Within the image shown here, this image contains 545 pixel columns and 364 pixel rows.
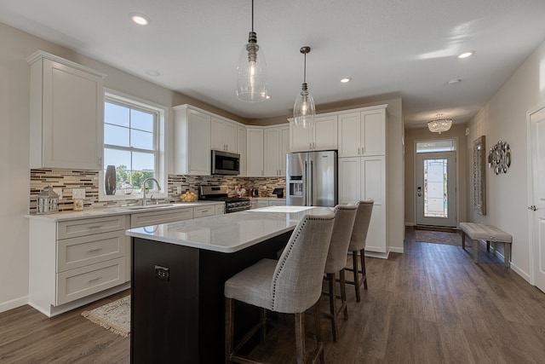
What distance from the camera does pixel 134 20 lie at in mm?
2326

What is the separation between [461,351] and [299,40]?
2954 mm

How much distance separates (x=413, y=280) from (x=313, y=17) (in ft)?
10.1

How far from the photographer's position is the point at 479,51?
2895 mm

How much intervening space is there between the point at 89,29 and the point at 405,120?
243 inches

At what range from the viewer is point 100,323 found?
7.11ft

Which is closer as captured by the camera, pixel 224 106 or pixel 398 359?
pixel 398 359

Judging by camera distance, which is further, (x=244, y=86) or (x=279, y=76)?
(x=279, y=76)

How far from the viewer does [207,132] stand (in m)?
4.39

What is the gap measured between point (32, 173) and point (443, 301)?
4.28 meters

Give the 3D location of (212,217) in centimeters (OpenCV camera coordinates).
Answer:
(-50, 30, 215)

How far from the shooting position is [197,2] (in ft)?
6.94

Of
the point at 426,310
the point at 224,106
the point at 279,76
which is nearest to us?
the point at 426,310

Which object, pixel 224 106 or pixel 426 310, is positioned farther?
pixel 224 106

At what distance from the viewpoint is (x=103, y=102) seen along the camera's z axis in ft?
9.48

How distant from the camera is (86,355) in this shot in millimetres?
1758

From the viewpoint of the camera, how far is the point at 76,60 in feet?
9.55

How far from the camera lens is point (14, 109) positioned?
247 cm

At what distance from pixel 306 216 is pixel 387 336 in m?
1.46

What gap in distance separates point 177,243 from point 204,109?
3973 mm

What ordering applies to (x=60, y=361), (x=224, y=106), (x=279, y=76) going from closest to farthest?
1. (x=60, y=361)
2. (x=279, y=76)
3. (x=224, y=106)

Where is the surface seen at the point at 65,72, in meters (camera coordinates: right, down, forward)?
(-2.05, -1.09, 2.56)

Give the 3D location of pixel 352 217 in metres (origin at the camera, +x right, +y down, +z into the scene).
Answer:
(0.61, 0.27, 1.95)
